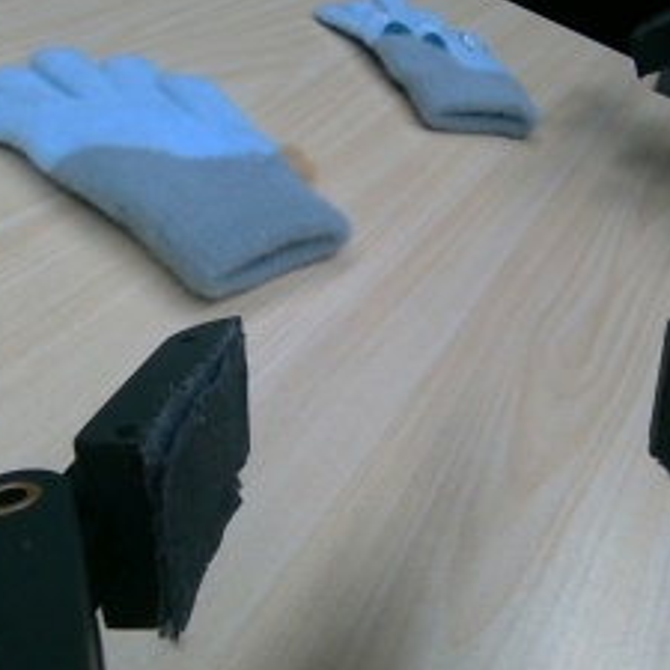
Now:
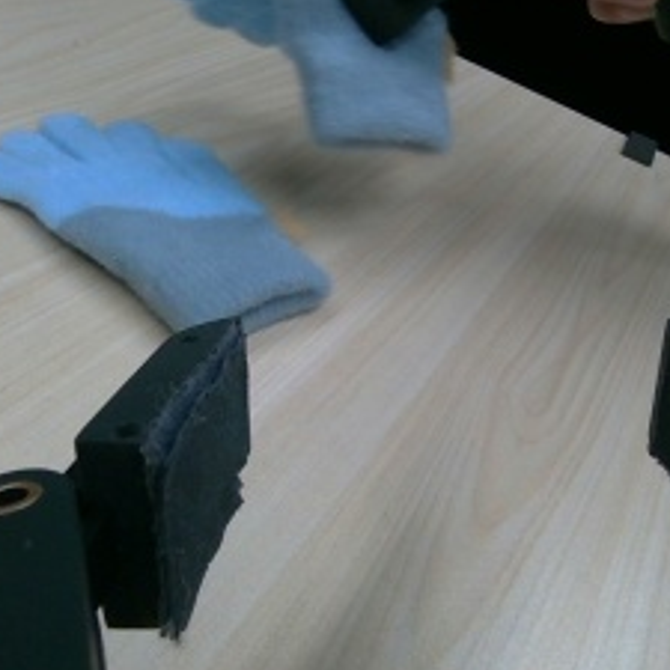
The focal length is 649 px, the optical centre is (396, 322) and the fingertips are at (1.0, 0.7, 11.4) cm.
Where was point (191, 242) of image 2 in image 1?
[198, 184]
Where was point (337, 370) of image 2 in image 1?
[360, 321]
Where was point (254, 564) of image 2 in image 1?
[275, 533]
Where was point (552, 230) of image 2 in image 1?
[585, 169]
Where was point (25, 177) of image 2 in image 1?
[15, 115]
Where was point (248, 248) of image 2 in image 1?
[260, 190]
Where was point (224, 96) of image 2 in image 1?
[231, 29]
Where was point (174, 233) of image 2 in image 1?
[179, 175]
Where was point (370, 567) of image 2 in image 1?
[401, 533]
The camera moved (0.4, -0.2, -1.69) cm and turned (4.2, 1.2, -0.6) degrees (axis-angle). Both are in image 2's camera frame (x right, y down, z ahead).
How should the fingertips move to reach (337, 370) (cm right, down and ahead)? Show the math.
In image 1: (360, 321)
Lens distortion: small
Without the rotation = (360, 321) rotated by (-4.2, -1.2, 0.6) degrees = (346, 368)
Parallax in x = 346 - 337 = 9 px, too small to triangulate
Depth ≈ 20.8 cm
Right of the camera = (x - centre x) × depth / focal length = (337 - 396) × 20.8 / 649 = -1.9 cm
Down from the camera = (y - centre y) × depth / focal length = (370 - 322) × 20.8 / 649 = 1.5 cm
Offset = (right, down, depth) - fingertips = (-1.9, 1.5, 20.8) - (1.0, 0.7, 11.4) = (-2.9, 0.8, 9.4) cm
Between the fingers? no
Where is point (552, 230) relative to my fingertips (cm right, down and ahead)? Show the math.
In image 1: (585, 169)
Lens distortion: small
Without the rotation = (585, 169) rotated by (-4.2, -1.2, 0.6) degrees = (569, 221)
Parallax in x = 569 - 552 = 17 px
Pixels from centre = 569 - 396 = 173 px
Depth = (focal length × move right - pixels from centre × move ahead) / parallax = (649 × 0.4 - 173 × (-1.69)) / 17 = (259.6 - (-292.37)) / 17 = 551.97 / 17 = 32.5 cm
Right of the camera = (x - centre x) × depth / focal length = (552 - 396) × 32.5 / 649 = 7.8 cm
Down from the camera = (y - centre y) × depth / focal length = (230 - 322) × 32.5 / 649 = -4.6 cm
Offset = (right, down, depth) - fingertips = (7.8, -4.6, 32.5) - (1.0, 0.7, 11.4) = (6.8, -5.3, 21.1) cm
Between the fingers? no
